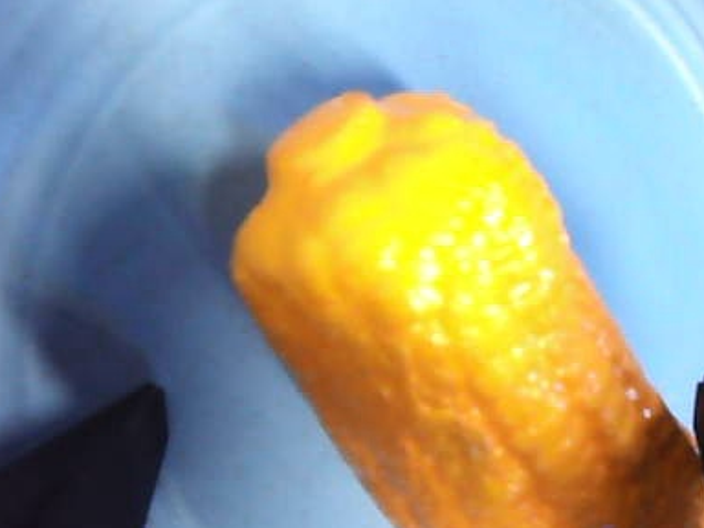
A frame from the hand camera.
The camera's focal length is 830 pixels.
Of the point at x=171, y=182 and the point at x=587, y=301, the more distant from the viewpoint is the point at x=171, y=182.
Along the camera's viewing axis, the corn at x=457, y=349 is 10.8 centimetres out.
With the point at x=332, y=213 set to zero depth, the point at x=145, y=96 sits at 4.1 centimetres.
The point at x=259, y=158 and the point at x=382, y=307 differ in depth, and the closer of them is the point at x=382, y=307.
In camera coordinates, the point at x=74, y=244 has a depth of 14.9 centimetres.
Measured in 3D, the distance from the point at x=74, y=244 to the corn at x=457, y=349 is 7.5 centimetres.
